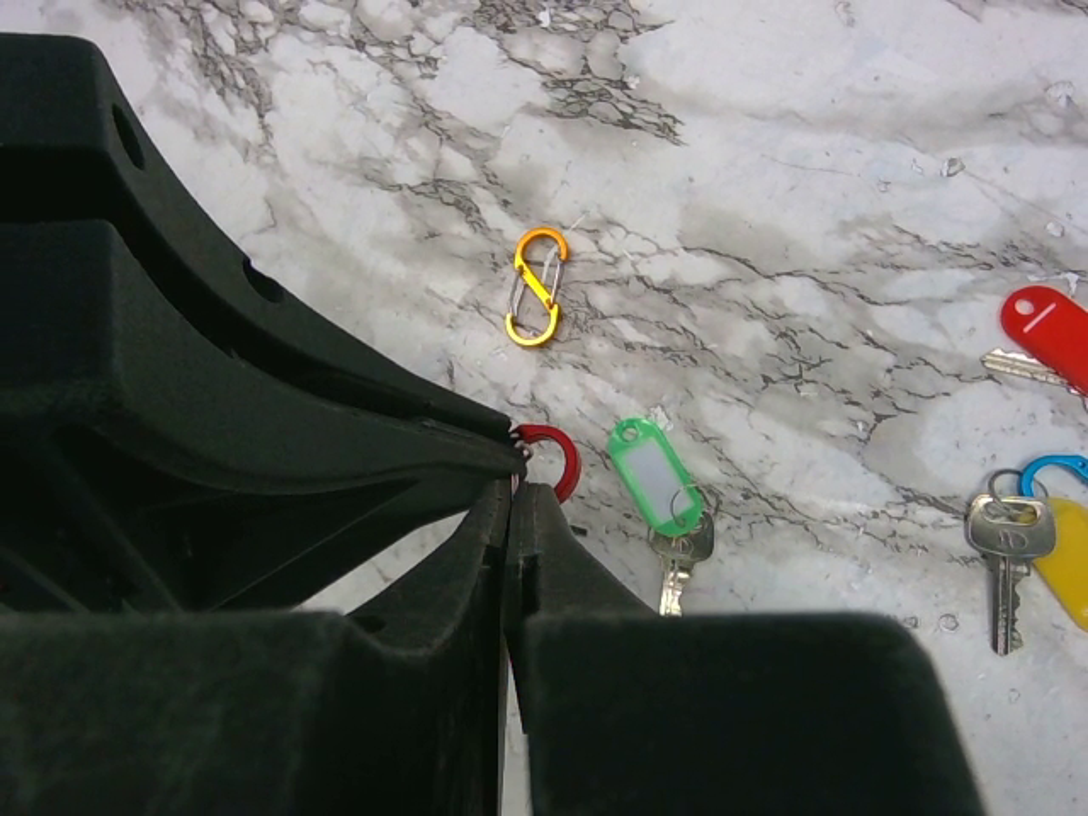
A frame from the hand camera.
The green-tagged key at <651, 468> measures 2.1 cm across.
Relative to the camera, the labelled red tag at <1044, 322> sits at a depth of 23.0 cm.
The estimated length of the green-tagged key at <651, 468> is 4.9 cm.
